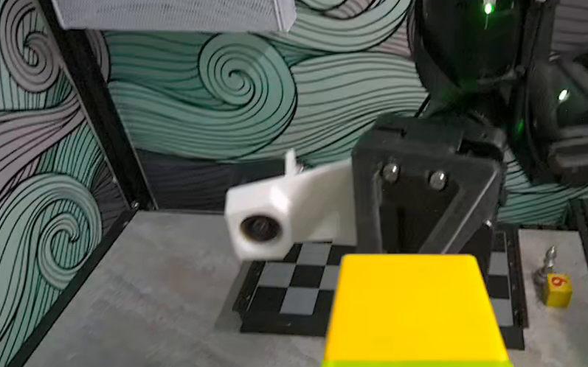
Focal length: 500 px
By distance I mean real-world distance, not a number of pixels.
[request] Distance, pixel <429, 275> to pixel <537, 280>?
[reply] 23.5 inches
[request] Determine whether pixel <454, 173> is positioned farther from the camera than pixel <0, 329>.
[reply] Nope
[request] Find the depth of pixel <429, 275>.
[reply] 4.0 inches
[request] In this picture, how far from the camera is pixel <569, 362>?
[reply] 20.1 inches
